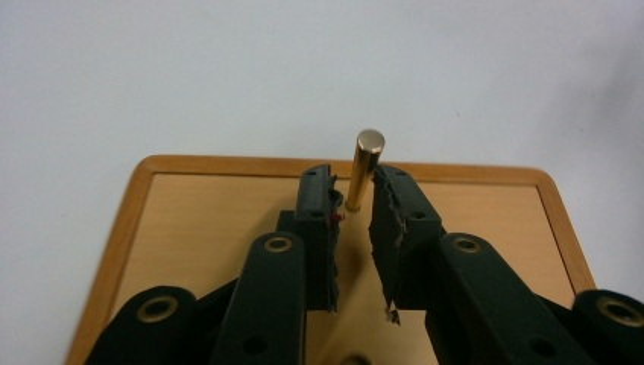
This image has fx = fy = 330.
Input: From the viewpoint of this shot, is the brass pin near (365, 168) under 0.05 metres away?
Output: no
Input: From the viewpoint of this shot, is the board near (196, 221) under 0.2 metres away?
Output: yes
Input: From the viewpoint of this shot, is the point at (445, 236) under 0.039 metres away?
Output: no
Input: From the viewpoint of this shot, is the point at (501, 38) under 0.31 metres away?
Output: yes
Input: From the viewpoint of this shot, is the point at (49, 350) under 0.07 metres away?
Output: no
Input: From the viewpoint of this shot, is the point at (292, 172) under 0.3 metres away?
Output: yes
